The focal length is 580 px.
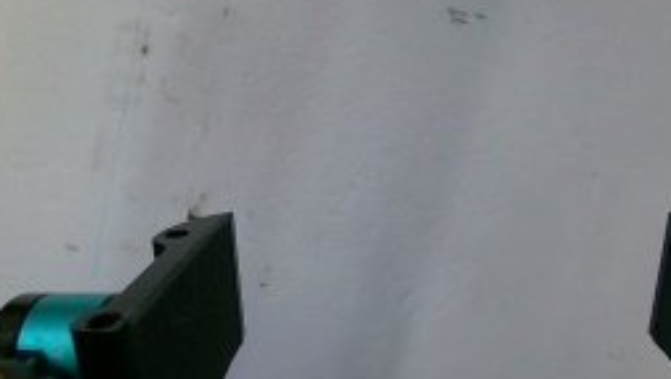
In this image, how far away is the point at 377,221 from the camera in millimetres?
254

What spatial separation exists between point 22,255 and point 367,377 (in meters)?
0.17

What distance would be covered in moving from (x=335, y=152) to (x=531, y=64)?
0.09 meters

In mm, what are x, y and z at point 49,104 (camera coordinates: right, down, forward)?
(-126, -37, 273)

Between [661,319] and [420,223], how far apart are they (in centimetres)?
15.7

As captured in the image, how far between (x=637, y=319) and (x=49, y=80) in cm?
28.3

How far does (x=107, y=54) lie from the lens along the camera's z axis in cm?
27.1

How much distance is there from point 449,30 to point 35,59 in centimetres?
18.3

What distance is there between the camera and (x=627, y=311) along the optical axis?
0.24 metres

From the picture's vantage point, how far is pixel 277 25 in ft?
0.86

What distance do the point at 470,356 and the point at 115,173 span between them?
178 millimetres

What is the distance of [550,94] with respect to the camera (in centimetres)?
24.6

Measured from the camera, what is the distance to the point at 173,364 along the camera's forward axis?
7.6 centimetres

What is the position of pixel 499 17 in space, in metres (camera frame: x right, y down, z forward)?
(0.072, -0.075, 0.249)

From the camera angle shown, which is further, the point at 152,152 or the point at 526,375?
the point at 152,152

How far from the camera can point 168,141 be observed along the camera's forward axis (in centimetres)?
26.7

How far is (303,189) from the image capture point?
259 millimetres

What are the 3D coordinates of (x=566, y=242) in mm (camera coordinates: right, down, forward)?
(102, 23, 244)

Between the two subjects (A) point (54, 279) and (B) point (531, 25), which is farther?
(A) point (54, 279)

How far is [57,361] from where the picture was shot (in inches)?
2.94

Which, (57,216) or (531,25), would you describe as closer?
(531,25)
